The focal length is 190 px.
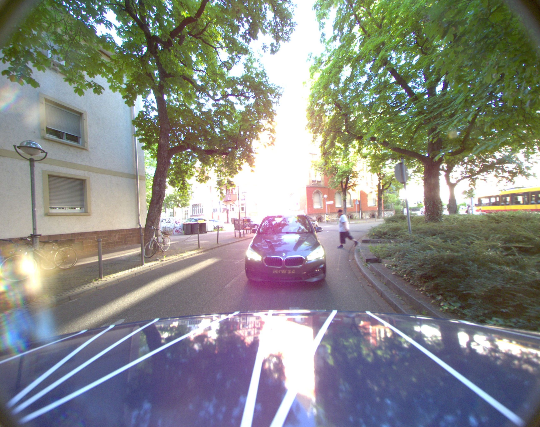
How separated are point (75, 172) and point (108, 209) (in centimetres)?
200

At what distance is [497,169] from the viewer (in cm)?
1248

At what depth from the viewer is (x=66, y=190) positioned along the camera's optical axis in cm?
818

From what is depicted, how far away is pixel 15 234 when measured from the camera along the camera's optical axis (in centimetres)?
669

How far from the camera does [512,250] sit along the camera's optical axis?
9.69 ft

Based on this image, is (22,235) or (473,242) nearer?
(473,242)

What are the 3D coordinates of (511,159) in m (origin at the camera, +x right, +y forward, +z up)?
(16.53, 13.01, 3.86)

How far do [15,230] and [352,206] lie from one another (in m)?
33.1

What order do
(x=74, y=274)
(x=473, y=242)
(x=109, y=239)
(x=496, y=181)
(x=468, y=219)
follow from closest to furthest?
1. (x=473, y=242)
2. (x=74, y=274)
3. (x=109, y=239)
4. (x=468, y=219)
5. (x=496, y=181)

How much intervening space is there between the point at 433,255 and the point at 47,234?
39.8ft

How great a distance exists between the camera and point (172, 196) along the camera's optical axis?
30.4 m

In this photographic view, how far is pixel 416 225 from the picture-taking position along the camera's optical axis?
998 centimetres

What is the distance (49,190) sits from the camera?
7.67 m

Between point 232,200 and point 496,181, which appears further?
point 232,200

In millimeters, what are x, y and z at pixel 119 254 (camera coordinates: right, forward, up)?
(-7060, 8831, -1804)

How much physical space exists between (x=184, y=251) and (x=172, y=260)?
6.94 ft

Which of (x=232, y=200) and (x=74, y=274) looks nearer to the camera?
(x=74, y=274)

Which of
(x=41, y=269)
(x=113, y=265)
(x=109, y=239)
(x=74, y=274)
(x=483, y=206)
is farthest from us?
(x=483, y=206)

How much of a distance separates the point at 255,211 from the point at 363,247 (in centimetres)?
3838

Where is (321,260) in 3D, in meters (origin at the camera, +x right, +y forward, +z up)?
(1.08, 4.04, -0.94)

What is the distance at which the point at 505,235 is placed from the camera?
3.29 meters

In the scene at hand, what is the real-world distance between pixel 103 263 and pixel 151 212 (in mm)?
2529

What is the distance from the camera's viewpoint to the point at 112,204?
9.72 metres
